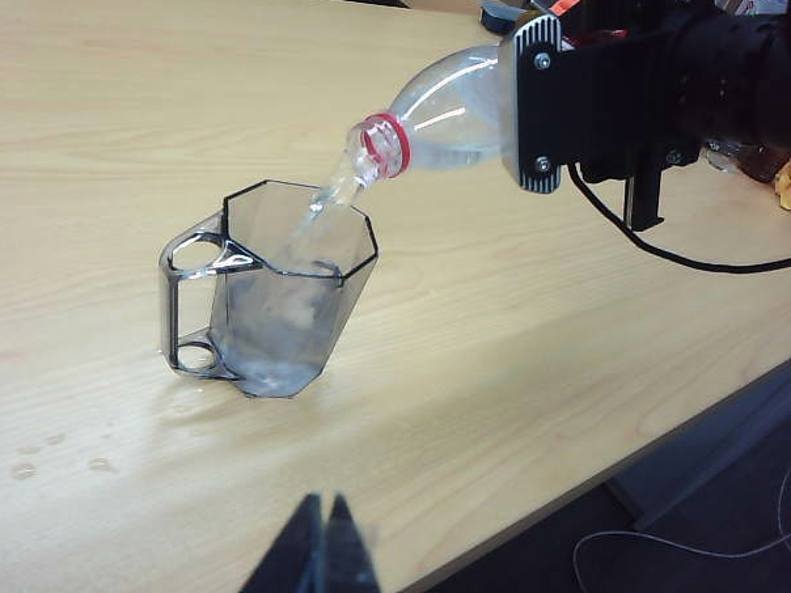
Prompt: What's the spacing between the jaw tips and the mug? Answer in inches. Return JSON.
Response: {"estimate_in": 7.8}

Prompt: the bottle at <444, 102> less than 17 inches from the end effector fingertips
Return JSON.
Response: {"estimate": true}

